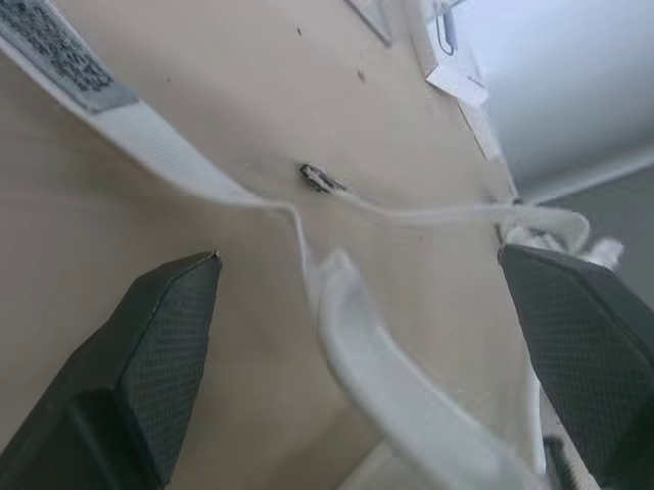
**what depth is the point at (188,295) at
Write numbers in words.**
Eighty-one millimetres

**Find the depth of the point at (528,277). Write numbers in words.**
Eighty-nine millimetres

**For the log: distance between the point at (551,257) and the point at (384,35)? Write numbers in words.**
Three hundred eighty-seven millimetres

**I'd like the distance from the camera to the point at (563,314). Write numbers in words.**
Seventy-six millimetres

**I need the actual distance from the point at (430,70) to the point at (599,368), not the on-screen one. Write numbers in words.**
Four hundred seventy-six millimetres

**Please tell me the depth of the point at (551,257) as seen from the camera. Write numbers in words.**
Eighty-two millimetres

